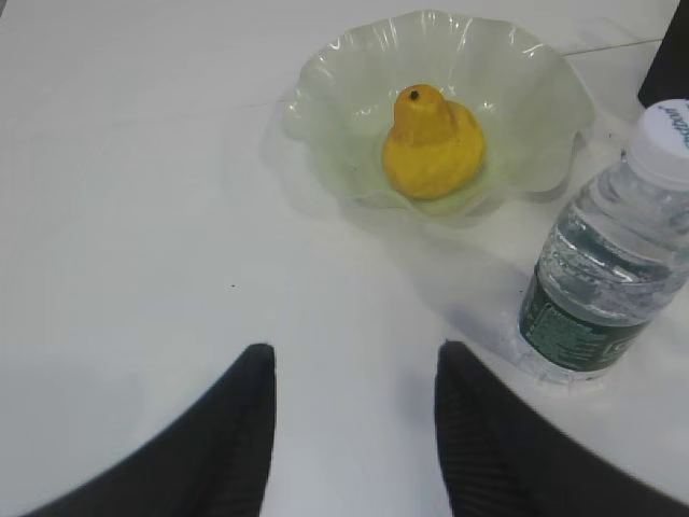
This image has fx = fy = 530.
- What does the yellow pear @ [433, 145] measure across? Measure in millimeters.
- Roughly 67 mm
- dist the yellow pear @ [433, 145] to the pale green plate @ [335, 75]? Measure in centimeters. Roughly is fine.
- Roughly 13 cm
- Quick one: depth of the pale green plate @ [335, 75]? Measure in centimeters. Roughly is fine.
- Roughly 44 cm
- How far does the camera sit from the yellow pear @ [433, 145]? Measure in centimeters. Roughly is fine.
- Roughly 36 cm
